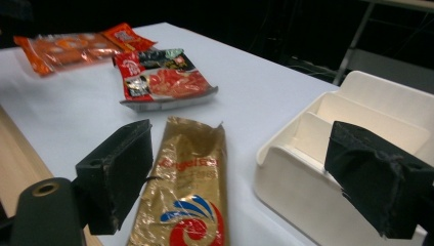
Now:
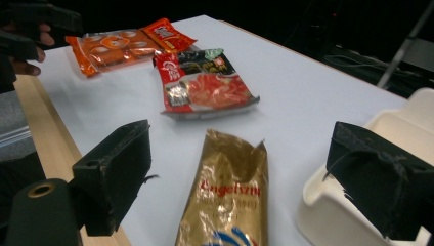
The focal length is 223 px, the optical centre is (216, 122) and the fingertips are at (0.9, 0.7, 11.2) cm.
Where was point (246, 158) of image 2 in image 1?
[205, 138]
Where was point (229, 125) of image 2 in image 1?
[189, 112]
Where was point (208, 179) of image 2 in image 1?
[169, 157]
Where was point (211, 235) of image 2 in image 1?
[172, 204]
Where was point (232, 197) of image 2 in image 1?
[192, 170]
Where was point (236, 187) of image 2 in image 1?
[196, 160]
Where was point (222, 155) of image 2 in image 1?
[182, 136]
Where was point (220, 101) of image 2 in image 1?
[180, 91]
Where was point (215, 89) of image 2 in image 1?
[175, 82]
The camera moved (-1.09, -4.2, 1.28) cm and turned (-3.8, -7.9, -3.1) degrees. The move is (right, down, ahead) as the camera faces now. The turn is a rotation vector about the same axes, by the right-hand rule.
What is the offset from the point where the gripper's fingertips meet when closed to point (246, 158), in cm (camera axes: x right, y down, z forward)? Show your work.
Same point in image 1: (205, 138)
Lens distortion: small
Without the rotation = (205, 138) rotated by (3.8, 7.9, 3.1) degrees = (235, 123)
Parallax in y = 123 - 158 = -35 px
Pixels from centre = 123 - 122 = 1 px
Depth = (focal length * move down - pixels from centre * move ahead) / parallax = (223 * (-4.2) - 1 * 1.28) / (-35) = (-936.6 - 1.28) / (-35) = -937.88 / (-35) = 26.8 cm
Right of the camera = (x - centre x) * depth / focal length = (246 - 216) * 26.8 / 223 = 3.6 cm
Down from the camera = (y - centre y) * depth / focal length = (158 - 122) * 26.8 / 223 = 4.3 cm
Offset = (right, down, depth) - fingertips = (3.6, 4.3, 26.8) - (0.9, 0.7, 11.2) = (2.7, 3.6, 15.6) cm
Between the fingers? no
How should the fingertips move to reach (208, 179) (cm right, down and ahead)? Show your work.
Same point in image 1: (169, 157)
Lens distortion: small
Without the rotation = (169, 157) rotated by (3.8, 7.9, 3.1) degrees = (199, 140)
Parallax in y = 140 - 179 = -39 px
Pixels from centre = 140 - 122 = 18 px
Depth = (focal length * move down - pixels from centre * move ahead) / parallax = (223 * (-4.2) - 18 * 1.28) / (-39) = (-936.6 - 23.04) / (-39) = -959.64 / (-39) = 24.6 cm
Right of the camera = (x - centre x) * depth / focal length = (208 - 216) * 24.6 / 223 = -0.9 cm
Down from the camera = (y - centre y) * depth / focal length = (179 - 122) * 24.6 / 223 = 6.3 cm
Offset = (right, down, depth) - fingertips = (-0.9, 6.3, 24.6) - (0.9, 0.7, 11.2) = (-1.8, 5.6, 13.4) cm
Between the fingers? no
